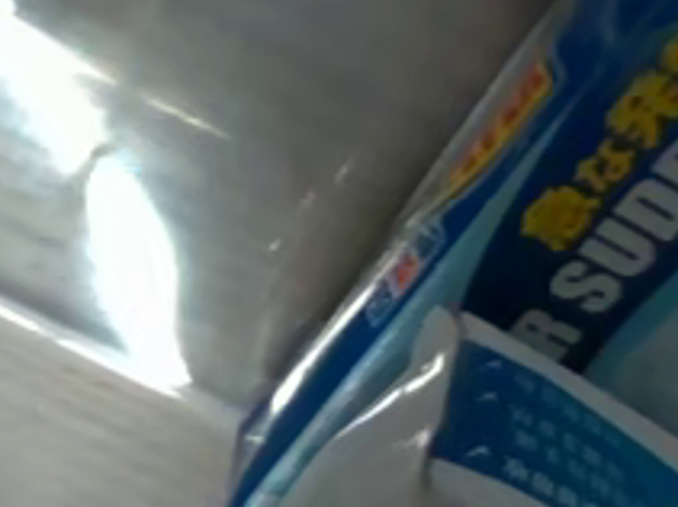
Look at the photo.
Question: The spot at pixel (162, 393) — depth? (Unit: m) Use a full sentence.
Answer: Looking through the camera, the spot at pixel (162, 393) is about 0.148 metres away.

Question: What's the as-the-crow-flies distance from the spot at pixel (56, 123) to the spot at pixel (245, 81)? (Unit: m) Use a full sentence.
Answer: The real-world distance between the spot at pixel (56, 123) and the spot at pixel (245, 81) is approximately 0.024 metres.

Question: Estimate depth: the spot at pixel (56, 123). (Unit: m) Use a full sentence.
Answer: The spot at pixel (56, 123) has a depth from the camera of 0.129 metres.

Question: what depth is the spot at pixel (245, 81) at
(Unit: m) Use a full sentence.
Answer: The distance from the camera to the spot at pixel (245, 81) is 0.125 metres.

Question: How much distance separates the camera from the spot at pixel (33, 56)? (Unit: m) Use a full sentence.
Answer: The depth at the spot at pixel (33, 56) is 0.125 metres.

